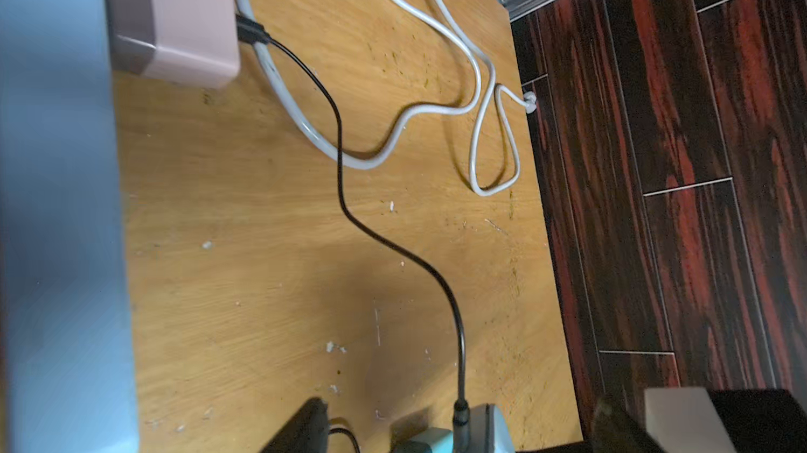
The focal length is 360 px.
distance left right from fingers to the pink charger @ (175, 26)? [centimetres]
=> 11.1 to the left
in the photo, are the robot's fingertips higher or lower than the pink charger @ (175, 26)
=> lower
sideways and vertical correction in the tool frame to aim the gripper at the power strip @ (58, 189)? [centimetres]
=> 12.2 to the left; 4.3 up
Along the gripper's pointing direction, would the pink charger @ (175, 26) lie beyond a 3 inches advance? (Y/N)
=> Y
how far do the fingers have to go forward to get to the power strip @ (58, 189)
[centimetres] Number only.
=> 4.0
